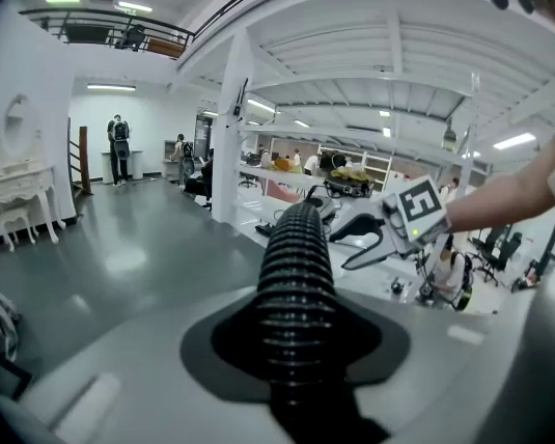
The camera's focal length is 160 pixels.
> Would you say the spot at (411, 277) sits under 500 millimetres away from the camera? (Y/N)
N.
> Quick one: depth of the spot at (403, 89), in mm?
It's 662 millimetres away.
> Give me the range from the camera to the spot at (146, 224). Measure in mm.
It's about 1634 millimetres away.
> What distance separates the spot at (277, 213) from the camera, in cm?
About 144.8 centimetres from the camera.
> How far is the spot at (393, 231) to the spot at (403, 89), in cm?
About 123.4 centimetres apart.
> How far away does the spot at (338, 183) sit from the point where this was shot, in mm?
I'd estimate 971 millimetres.
